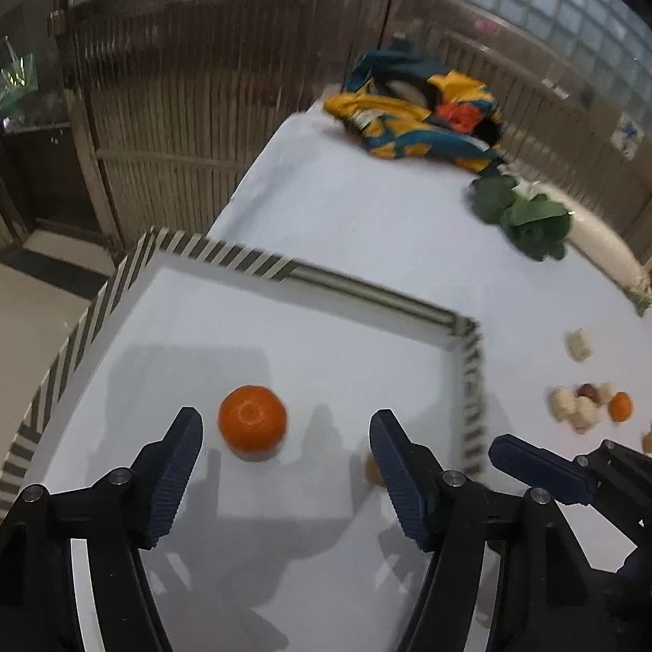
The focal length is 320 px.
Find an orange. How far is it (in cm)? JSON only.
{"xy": [252, 415], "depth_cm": 14.4}
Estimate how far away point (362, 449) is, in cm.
16.7
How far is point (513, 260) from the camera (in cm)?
28.3
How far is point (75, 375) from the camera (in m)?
0.154
